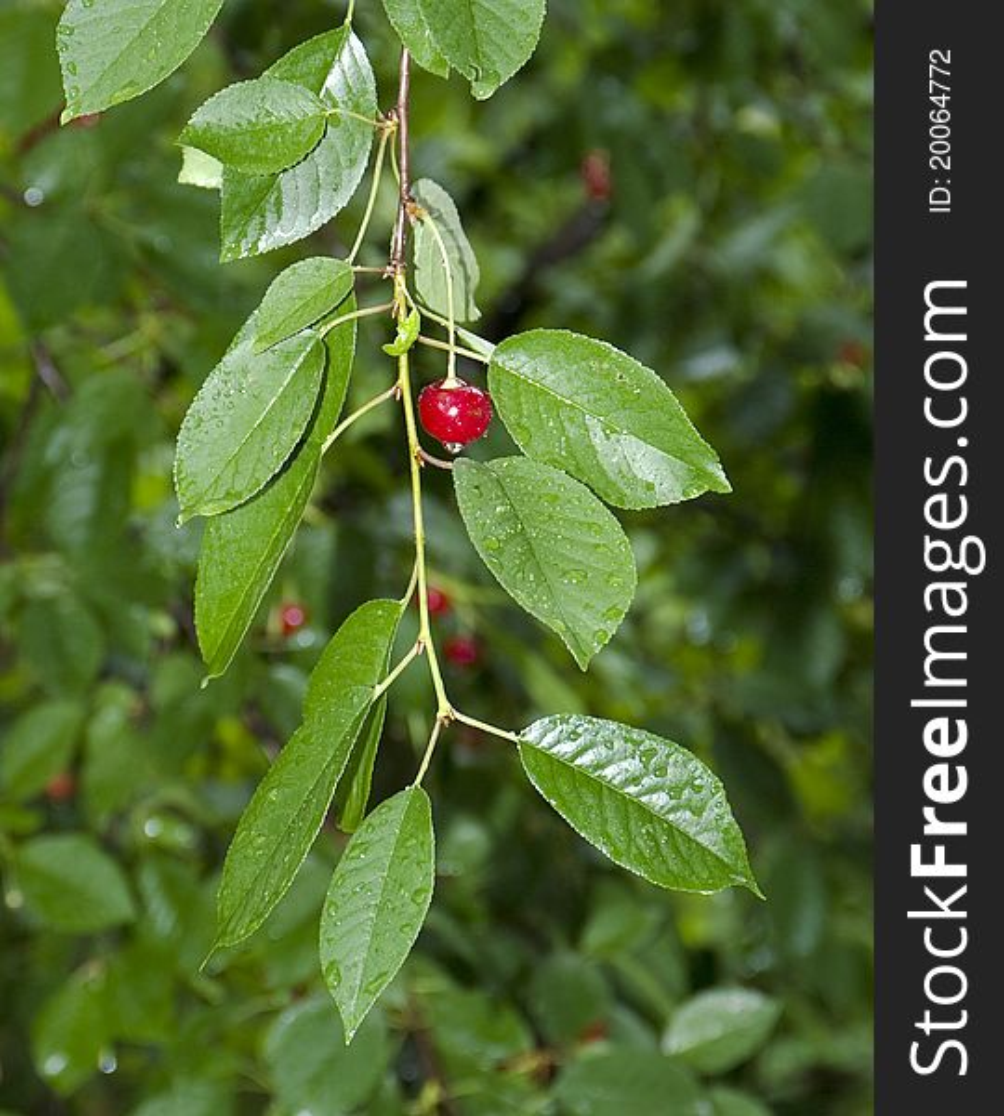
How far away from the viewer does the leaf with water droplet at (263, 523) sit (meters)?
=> 0.574 m
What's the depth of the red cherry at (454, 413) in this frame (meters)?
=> 0.606 m
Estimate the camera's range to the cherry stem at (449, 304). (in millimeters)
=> 588 mm
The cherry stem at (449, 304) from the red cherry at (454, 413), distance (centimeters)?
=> 2.9 cm
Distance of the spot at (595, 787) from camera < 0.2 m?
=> No
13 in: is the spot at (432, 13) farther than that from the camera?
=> Yes
